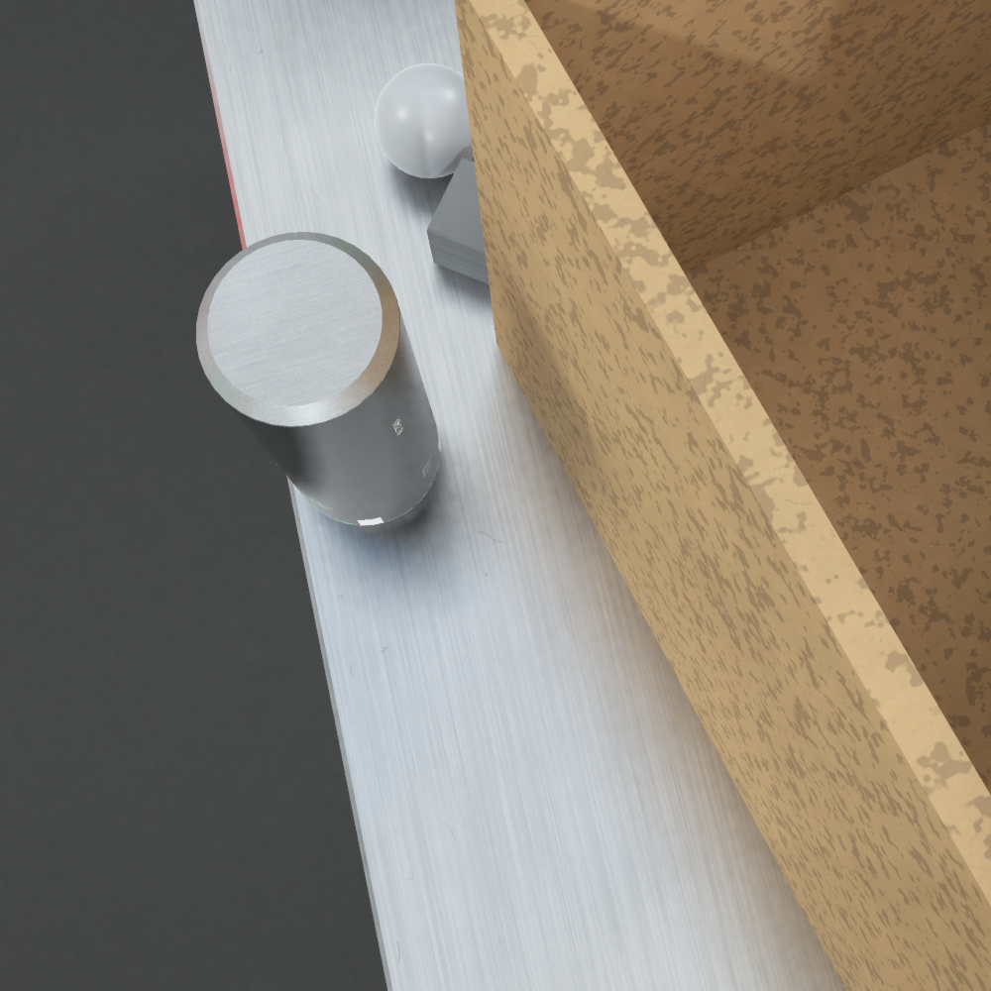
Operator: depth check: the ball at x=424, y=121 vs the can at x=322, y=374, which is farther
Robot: The ball
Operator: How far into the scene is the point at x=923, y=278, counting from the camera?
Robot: 46.5 cm
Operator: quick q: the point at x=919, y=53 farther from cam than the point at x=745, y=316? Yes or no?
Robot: No
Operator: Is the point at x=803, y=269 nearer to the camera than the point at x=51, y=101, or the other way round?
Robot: The point at x=803, y=269
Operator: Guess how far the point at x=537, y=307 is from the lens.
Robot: 34.9 cm
